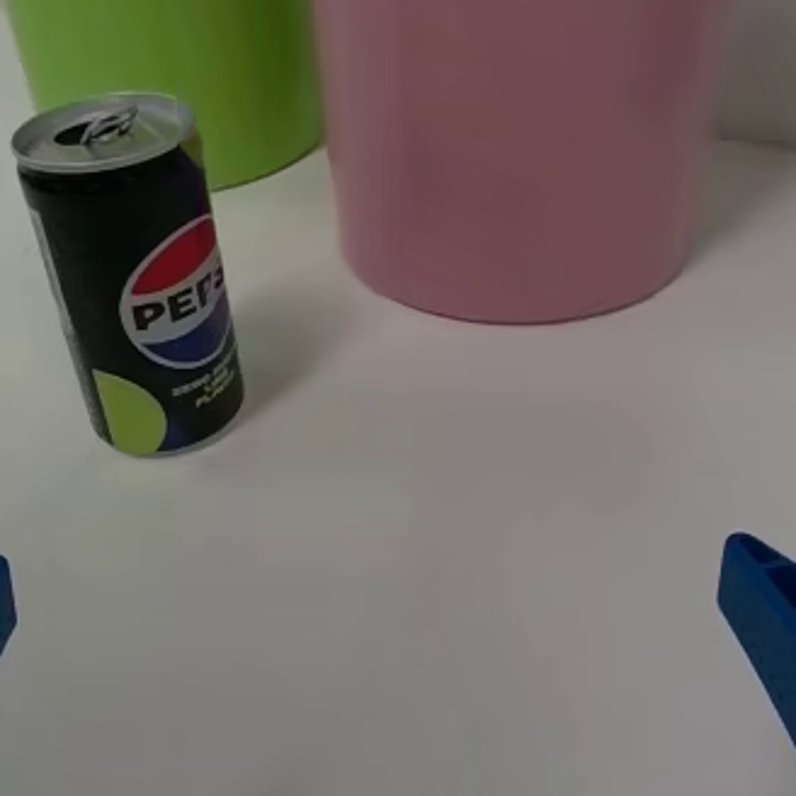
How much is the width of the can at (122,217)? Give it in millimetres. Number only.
48
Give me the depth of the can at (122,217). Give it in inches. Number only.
10.1
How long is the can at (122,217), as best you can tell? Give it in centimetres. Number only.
11.1
